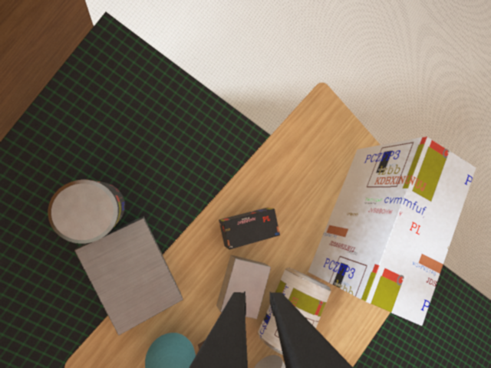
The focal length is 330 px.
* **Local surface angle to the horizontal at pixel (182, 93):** 0 degrees
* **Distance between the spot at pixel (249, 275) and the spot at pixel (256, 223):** 7.7 centimetres
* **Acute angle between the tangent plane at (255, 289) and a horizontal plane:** 0 degrees
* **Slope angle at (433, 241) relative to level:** 0 degrees
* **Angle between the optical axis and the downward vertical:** 17 degrees
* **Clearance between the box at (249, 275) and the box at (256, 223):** 1.5 centimetres
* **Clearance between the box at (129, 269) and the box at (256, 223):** 8.6 centimetres
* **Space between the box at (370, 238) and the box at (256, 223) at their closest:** 8.5 centimetres
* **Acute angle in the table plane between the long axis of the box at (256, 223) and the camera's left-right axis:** 12 degrees
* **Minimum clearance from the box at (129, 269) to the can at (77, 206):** 0.5 centimetres
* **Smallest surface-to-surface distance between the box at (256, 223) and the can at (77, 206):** 13.5 centimetres
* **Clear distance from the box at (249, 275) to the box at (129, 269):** 5.7 centimetres
